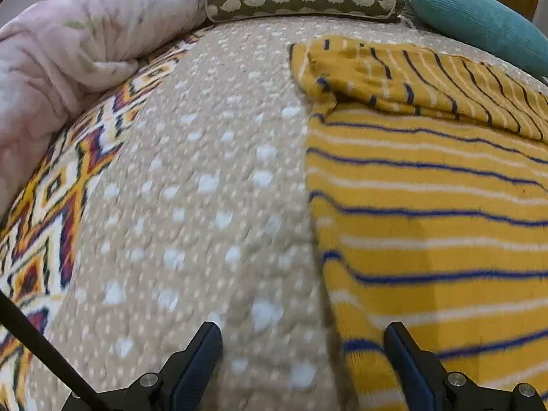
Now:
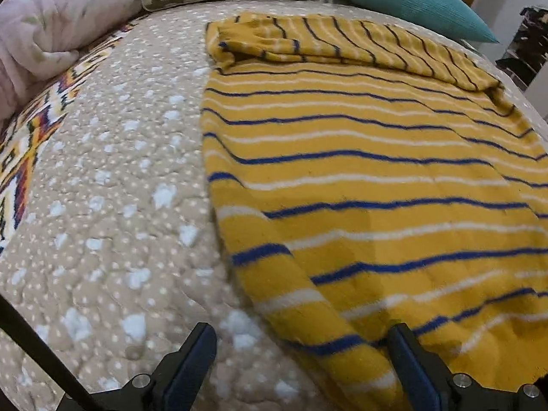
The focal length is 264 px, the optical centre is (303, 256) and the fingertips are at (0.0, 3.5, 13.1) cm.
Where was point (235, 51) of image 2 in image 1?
[337, 91]
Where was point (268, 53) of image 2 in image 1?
[378, 99]
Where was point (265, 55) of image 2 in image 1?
[374, 102]
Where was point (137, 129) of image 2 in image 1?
[217, 192]
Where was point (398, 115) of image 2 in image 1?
[521, 205]
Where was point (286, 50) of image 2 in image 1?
[398, 98]
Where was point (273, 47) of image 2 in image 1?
[382, 92]
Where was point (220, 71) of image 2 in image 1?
[321, 118]
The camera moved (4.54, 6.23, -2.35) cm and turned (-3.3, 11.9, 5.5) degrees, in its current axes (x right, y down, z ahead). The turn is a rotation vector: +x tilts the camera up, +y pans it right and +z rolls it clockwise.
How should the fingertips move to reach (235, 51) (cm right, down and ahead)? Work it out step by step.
In image 1: (337, 91)
Lens distortion: too large to triangulate
Depth ≈ 19.6 cm
Right of the camera ≈ -6.8 cm
Down from the camera ≈ -20.3 cm
Offset = (right, down, depth) - fingertips = (-6.8, -20.3, 19.6) - (0.0, 3.5, 13.1) = (-6.8, -23.8, 6.5) cm
Between the fingers? no
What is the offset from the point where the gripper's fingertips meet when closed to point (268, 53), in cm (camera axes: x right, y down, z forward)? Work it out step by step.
In image 1: (378, 99)
Lens distortion: too large to triangulate
Depth ≈ 20.6 cm
Right of the camera ≈ -3.6 cm
Down from the camera ≈ -20.5 cm
Offset = (right, down, depth) - fingertips = (-3.6, -20.5, 20.6) - (0.0, 3.5, 13.1) = (-3.6, -24.0, 7.5) cm
Between the fingers? no
